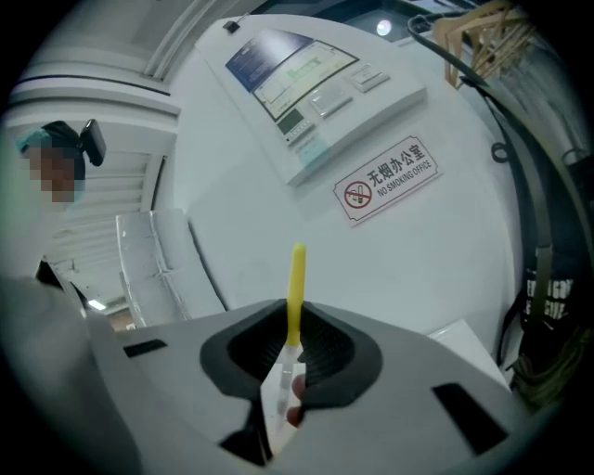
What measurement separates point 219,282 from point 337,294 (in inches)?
21.84

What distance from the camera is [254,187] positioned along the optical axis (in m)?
0.450

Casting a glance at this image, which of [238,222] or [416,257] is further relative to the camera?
[238,222]

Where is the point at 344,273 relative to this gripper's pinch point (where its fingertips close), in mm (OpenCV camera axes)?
(129, 50, 245)

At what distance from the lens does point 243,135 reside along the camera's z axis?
0.447 metres

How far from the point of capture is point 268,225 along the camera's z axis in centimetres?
44.3

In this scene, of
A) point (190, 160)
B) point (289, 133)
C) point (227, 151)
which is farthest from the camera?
point (190, 160)

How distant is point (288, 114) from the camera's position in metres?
0.304

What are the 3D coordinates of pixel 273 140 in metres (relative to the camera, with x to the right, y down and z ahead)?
(-0.071, -0.263, 0.346)

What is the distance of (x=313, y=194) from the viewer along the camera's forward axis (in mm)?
366

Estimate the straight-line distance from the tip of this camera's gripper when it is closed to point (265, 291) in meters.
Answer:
0.421

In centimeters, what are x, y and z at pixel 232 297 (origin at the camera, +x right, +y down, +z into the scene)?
(-30.4, 29.0, 57.7)

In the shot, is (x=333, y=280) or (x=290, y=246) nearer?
(x=333, y=280)

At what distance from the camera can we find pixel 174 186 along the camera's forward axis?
2.589 ft

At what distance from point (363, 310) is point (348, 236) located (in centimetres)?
21.1

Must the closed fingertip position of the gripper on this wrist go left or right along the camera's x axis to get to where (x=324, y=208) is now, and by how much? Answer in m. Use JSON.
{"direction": "right", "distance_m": 0.074}

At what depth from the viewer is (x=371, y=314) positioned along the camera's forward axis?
0.326 meters

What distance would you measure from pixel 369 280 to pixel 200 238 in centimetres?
77.9

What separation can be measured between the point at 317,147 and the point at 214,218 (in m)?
0.516

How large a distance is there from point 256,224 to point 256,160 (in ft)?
0.733

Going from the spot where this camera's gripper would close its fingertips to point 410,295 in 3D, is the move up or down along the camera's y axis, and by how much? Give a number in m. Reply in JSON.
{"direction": "down", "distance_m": 0.099}

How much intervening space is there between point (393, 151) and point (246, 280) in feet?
2.049

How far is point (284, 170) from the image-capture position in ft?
1.128

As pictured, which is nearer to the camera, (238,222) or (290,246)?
(290,246)

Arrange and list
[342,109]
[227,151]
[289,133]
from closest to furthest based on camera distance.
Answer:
[342,109]
[289,133]
[227,151]

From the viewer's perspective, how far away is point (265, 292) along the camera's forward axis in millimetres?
482

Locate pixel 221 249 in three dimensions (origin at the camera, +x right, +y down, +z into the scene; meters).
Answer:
(-0.340, 0.065, 0.568)
